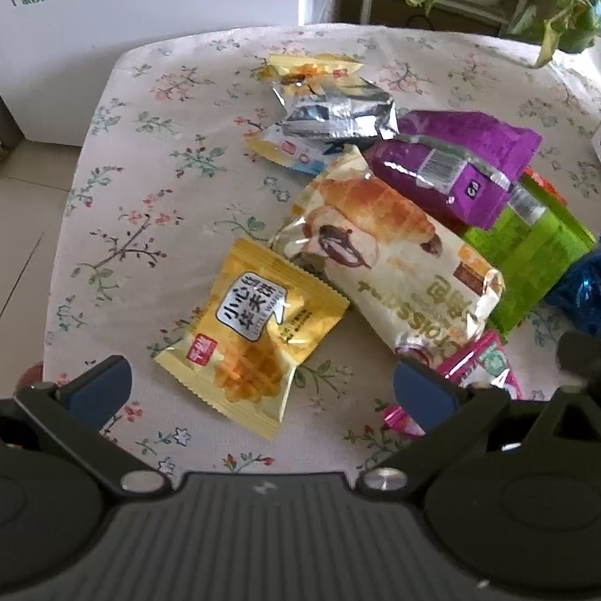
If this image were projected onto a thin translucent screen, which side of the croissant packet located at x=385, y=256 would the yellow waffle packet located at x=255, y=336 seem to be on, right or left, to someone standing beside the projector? Left.
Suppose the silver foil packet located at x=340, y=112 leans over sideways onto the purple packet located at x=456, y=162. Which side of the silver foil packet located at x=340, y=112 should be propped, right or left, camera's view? Right.
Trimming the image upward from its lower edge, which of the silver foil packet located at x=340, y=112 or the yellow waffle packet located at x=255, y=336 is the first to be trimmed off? The yellow waffle packet.
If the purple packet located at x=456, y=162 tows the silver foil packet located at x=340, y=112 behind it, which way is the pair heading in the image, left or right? Right.
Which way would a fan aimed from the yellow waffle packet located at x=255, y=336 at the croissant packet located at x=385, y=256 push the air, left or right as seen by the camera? Right.
